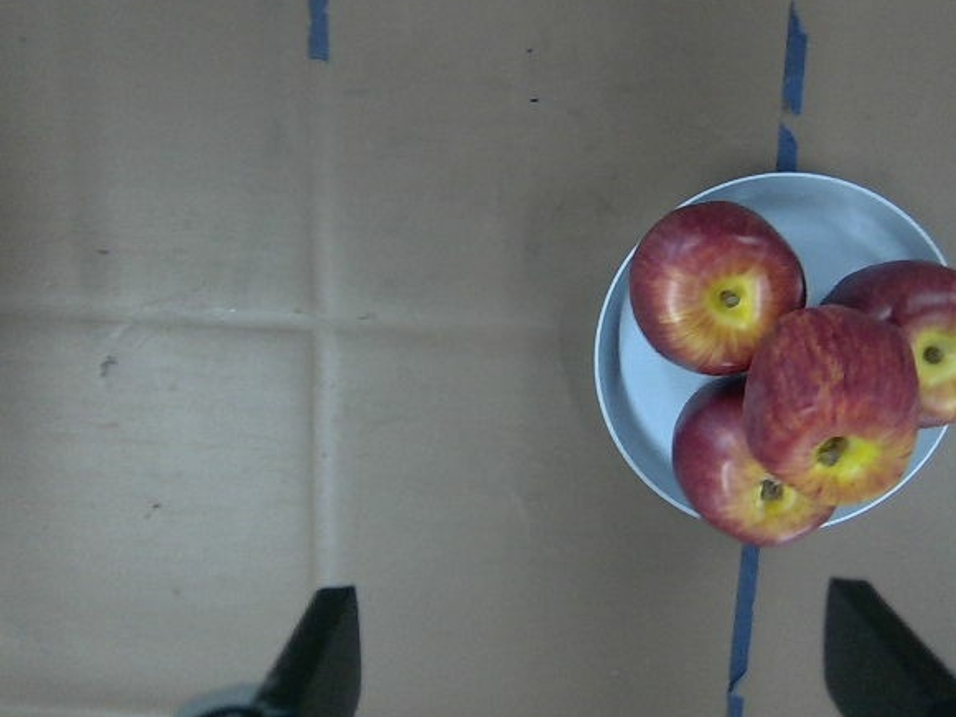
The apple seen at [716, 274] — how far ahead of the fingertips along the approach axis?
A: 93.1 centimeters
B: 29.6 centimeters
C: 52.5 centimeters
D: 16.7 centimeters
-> D
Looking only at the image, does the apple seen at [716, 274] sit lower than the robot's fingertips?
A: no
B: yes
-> A
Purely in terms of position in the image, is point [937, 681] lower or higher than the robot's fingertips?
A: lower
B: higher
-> A
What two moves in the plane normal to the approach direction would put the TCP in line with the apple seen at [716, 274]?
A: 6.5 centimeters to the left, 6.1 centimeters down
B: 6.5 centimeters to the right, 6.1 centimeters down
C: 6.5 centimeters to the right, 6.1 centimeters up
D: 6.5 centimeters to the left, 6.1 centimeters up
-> C
